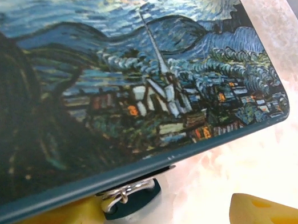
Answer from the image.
Which way must you shift to be aligned with the padlock at (128, 194): left or right?
Options: left | right
left
How far into the scene is the padlock at (128, 194), counting from the camera?
Options: 9.0 cm | 5.4 cm | 14.8 cm
9.0 cm
up or down, end-effector frame, gripper line to the padlock at (128, 194), how far
Up 0.6 cm.
